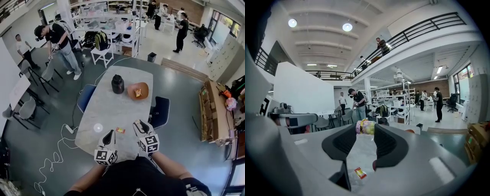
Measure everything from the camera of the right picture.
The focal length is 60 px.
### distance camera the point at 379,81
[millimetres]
4807 mm

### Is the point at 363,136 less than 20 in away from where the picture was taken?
no

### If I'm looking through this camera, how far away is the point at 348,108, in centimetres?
566 cm

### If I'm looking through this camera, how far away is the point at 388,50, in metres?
2.10 m

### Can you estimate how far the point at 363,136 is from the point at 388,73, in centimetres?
367 cm

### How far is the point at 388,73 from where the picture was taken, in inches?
134 in

